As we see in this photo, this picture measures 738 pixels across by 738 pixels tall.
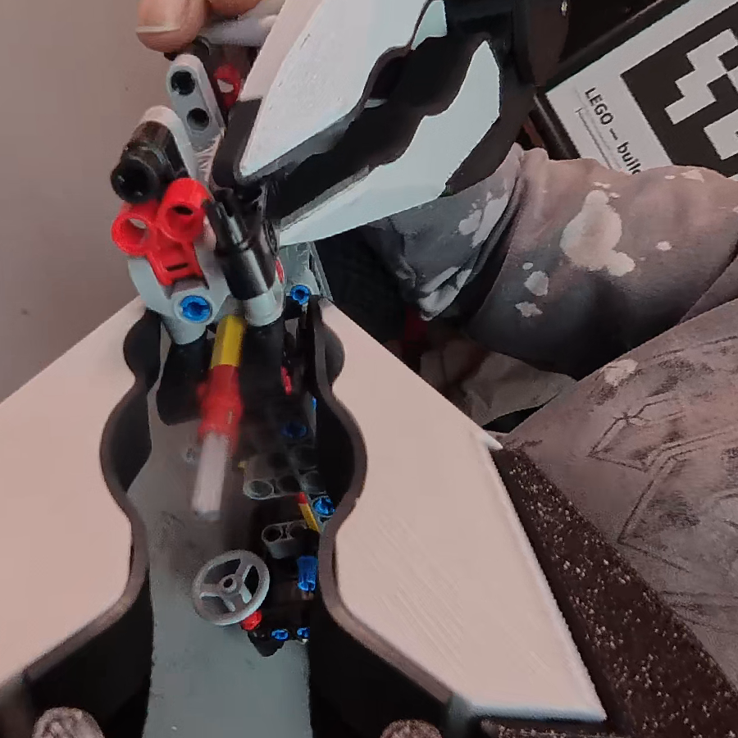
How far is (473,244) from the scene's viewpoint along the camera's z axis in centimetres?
42.5

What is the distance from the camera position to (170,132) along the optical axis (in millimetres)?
100

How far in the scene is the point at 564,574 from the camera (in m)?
0.081

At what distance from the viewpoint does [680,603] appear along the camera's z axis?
0.284 metres

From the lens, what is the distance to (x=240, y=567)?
18.2 cm

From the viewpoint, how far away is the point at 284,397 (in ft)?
0.431

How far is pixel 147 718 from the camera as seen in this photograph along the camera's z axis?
166 mm

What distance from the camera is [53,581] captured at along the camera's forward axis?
0.222 feet

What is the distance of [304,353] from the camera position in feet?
0.439
